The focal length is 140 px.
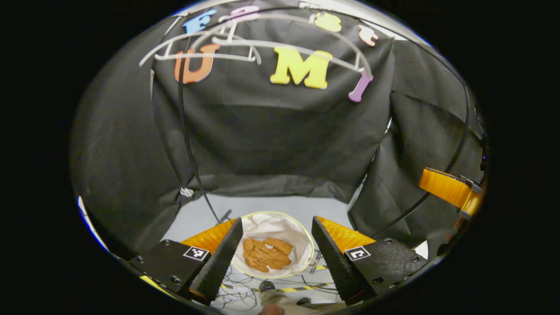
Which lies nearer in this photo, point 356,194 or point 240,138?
point 240,138

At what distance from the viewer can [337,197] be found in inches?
49.51

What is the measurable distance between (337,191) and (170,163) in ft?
4.918

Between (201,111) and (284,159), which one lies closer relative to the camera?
(201,111)

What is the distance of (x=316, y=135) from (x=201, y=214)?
1.146m

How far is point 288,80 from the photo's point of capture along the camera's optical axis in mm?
600

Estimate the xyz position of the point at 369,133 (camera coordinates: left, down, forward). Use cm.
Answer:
(-61.7, -19.9, 80.0)

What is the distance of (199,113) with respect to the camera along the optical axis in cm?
67.5

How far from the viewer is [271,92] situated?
64.3cm

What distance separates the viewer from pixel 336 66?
1.839 feet

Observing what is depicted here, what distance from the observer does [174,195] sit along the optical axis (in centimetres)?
94.8

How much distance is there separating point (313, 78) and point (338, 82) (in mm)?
167

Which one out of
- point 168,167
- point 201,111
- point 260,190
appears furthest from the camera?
point 260,190

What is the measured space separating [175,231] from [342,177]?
5.076 ft

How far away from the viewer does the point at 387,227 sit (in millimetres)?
709

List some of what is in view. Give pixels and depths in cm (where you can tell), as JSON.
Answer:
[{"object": "grey floor", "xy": [195, 217], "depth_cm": 93.9}, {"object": "black rack pole", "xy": [188, 144]}, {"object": "yellow-black striped tape", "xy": [301, 288]}, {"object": "crumpled orange-brown garment", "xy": [267, 253]}, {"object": "round white laundry hamper", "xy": [301, 232]}, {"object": "bare white hanger", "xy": [262, 46]}]

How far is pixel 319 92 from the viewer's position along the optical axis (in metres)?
0.655

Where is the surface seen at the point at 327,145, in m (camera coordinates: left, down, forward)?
(-0.339, -0.108, 0.918)
